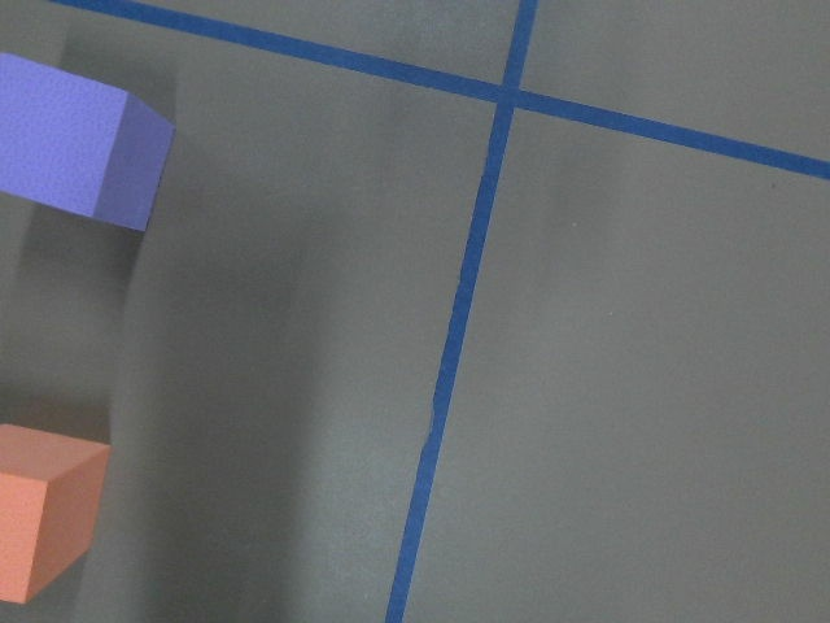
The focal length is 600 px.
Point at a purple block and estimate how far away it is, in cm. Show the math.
Position in the image: (84, 148)
Opposite edges: (53, 205), (91, 81)
Span in pixels = sqrt((91 - 53)^2 + (205 - 81)^2) = 130 px
Real span: about 5.9 cm
Distance = focal length * real span / span in pixels = 600 * 5.9 / 130 = 27.2 cm
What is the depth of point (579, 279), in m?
0.346
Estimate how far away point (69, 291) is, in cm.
33.2
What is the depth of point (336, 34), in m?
0.334
